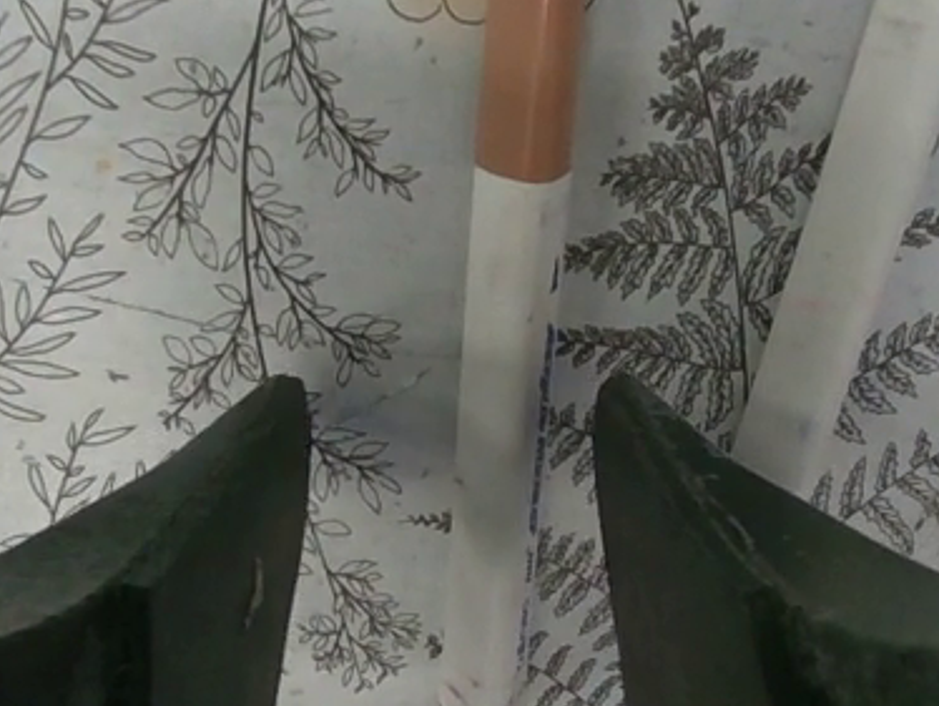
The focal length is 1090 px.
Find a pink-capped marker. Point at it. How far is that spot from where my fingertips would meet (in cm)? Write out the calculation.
Where the fingertips would meet: at (448, 397), depth ≈ 14.9 cm
Pink-capped marker: at (927, 1), depth ≈ 13.6 cm
Forward = object depth − fingertip depth = 13.6 − 14.9 = -1.3 cm
Right of the fingertips ≈ 6.0 cm
Down from the fingertips ≈ -5.1 cm
Straight-line distance = √(forward² + right² + down²) = √((-1.3)² + 6.0² + (-5.1)²) = 8.0 cm
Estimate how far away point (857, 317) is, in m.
0.15
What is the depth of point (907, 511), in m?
0.17
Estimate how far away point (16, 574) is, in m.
0.08
